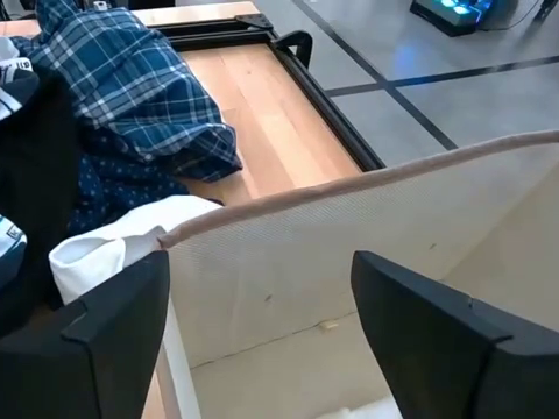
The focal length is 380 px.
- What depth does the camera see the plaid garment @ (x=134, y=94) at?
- 40 centimeters
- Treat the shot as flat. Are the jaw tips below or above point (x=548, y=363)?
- Above
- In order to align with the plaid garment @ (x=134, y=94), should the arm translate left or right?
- Left
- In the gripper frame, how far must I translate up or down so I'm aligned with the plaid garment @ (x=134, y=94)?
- 3 centimeters up
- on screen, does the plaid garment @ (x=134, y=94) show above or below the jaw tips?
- Above
